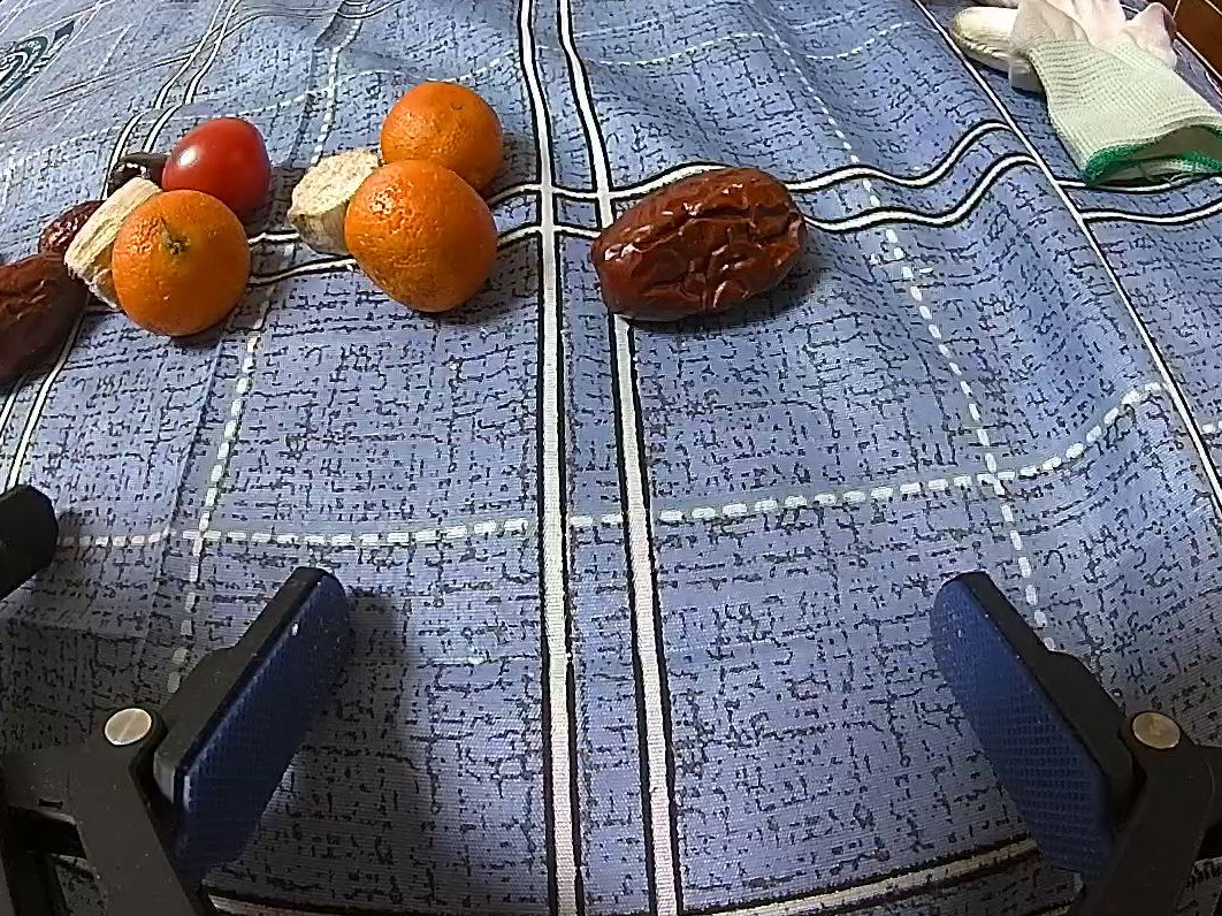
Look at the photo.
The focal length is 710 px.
Q1. Which side edge, right or left, would the tomato @ (223, 158) leave the frame through if it took the longest horizontal path out?
A1. Right

Q2. Is it wrong to say that the tomato @ (223, 158) sits right of the wrinkled date @ (709, 241) from the camera's point of view?
A2. Yes

